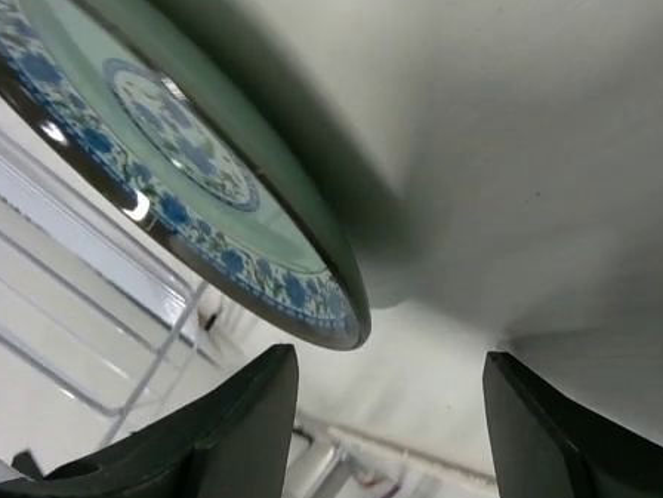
pixel (274, 269) z distance from camera (cm):
19.6
pixel (369, 257) z distance from camera (cm):
15.1
pixel (509, 123) z distance from camera (cm):
7.7
pixel (431, 200) z distance from camera (cm):
10.8
pixel (324, 314) z distance from camera (cm):
18.2
